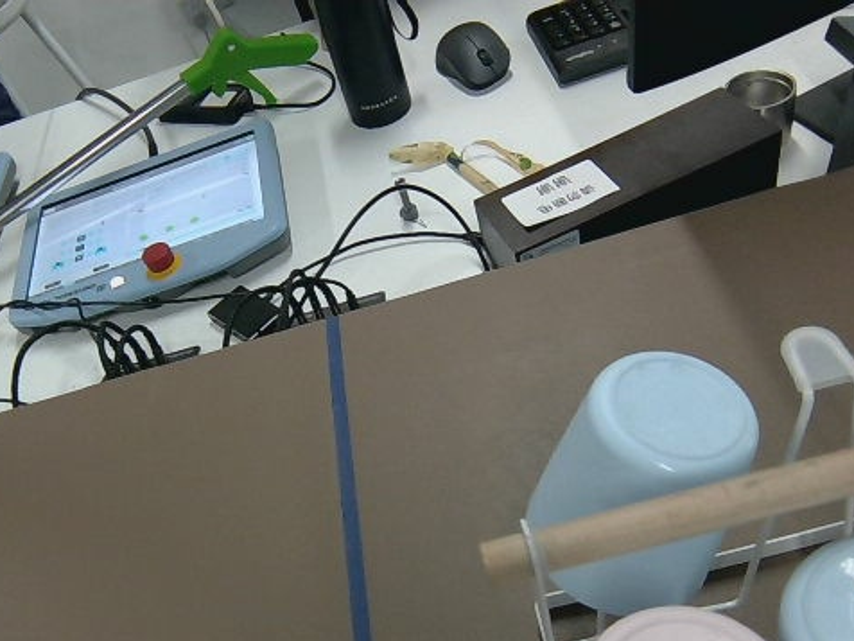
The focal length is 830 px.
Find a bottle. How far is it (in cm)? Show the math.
Location: (359, 31)
Edge pixels: (336, 66), (397, 51)
Span in the image = √((397 − 336)² + (66 − 51)²) = 63 px
Actual span ≈ 6.5 cm
Depth = focal length × actual span / span in the image = 830 × 6.5 / 63 = 85.6 cm
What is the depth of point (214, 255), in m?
0.797
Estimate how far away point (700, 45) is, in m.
0.579
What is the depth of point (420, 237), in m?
0.778
